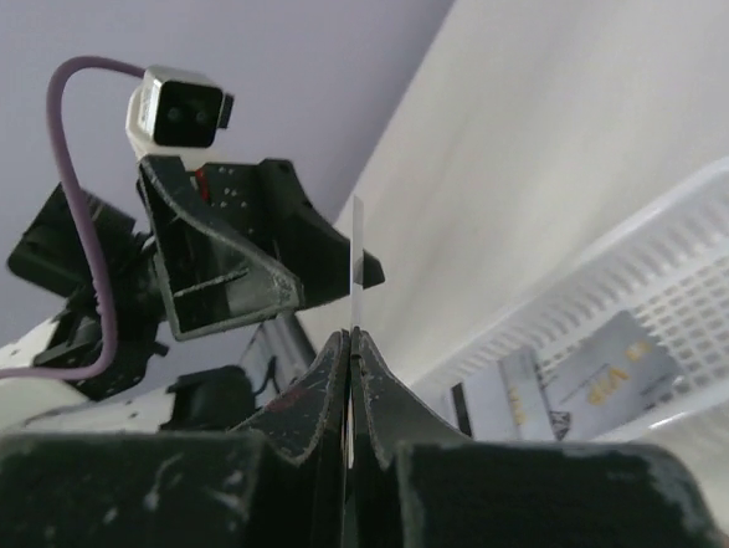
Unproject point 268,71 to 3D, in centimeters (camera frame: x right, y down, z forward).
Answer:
(-13.3, -28.2, 67.6)

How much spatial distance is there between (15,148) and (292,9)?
39.6 cm

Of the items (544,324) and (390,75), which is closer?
(544,324)

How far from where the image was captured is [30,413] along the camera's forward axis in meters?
0.385

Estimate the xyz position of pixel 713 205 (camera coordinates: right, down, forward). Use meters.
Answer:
(0.191, -0.037, 0.263)

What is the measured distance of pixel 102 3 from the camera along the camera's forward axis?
58.0cm

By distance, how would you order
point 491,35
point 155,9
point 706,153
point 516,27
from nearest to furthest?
point 706,153, point 516,27, point 491,35, point 155,9

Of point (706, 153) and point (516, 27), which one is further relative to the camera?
point (516, 27)

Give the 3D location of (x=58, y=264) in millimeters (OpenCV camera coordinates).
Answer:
(-191, -6, 302)

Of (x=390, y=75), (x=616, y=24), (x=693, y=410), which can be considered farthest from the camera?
(x=390, y=75)

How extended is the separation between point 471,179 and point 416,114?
0.196m

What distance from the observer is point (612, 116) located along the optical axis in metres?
0.357

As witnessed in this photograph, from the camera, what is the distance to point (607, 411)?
27.4cm

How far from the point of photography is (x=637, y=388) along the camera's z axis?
0.871ft

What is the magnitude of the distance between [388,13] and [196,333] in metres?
0.629

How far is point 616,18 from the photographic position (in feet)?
1.298

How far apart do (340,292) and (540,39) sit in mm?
358

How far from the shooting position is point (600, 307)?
0.307 metres

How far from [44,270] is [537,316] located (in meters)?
0.320

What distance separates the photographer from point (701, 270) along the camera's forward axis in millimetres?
264

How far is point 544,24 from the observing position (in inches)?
18.68

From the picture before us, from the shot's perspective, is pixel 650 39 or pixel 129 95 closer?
pixel 650 39

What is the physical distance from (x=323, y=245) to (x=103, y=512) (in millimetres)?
252
